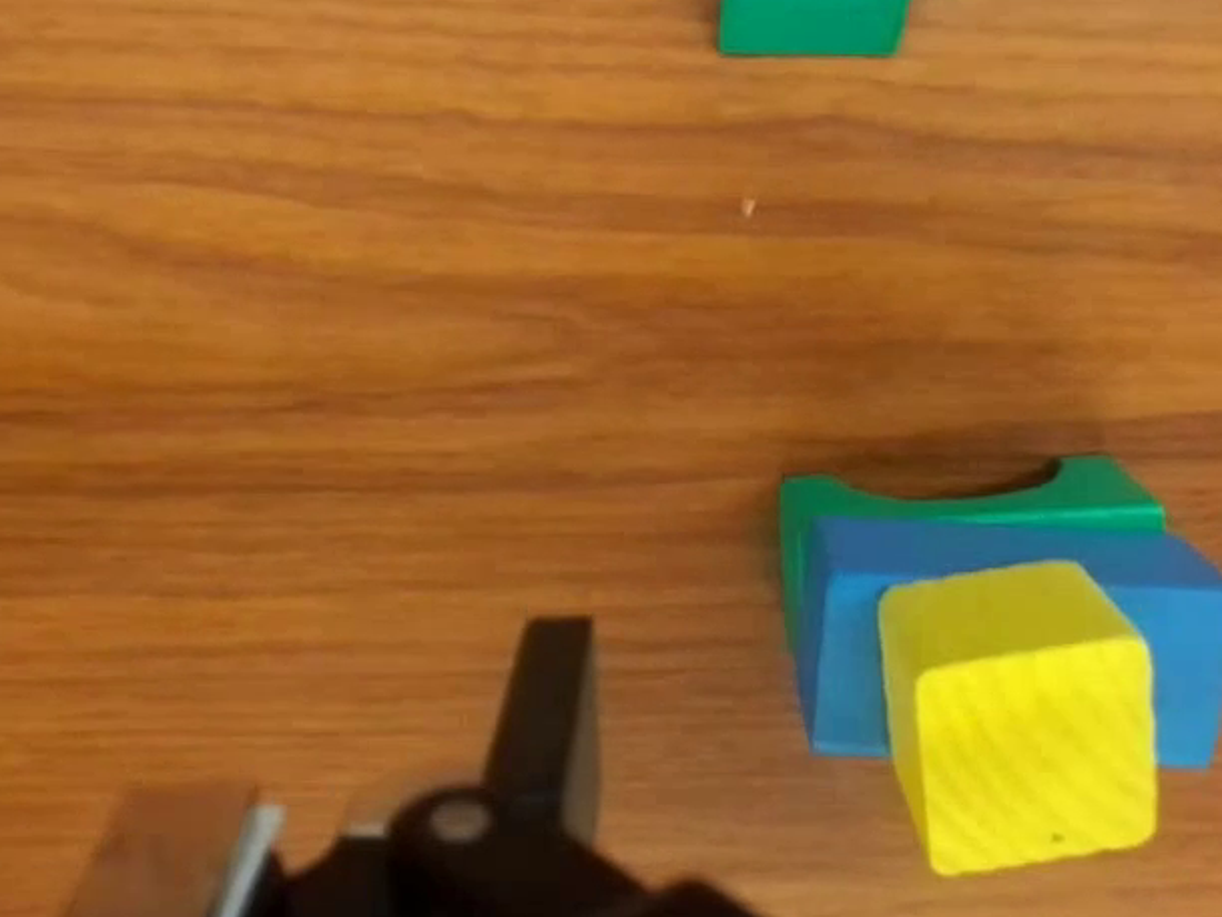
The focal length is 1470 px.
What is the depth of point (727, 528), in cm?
27.5
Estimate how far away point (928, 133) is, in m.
0.255
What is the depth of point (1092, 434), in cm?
27.4
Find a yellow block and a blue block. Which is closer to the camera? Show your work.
Yellow block: pixel (1032, 749), depth ≈ 19.3 cm
Blue block: pixel (1186, 633), depth ≈ 22.0 cm
Depths: 19.3 < 22.0
Closer: yellow block
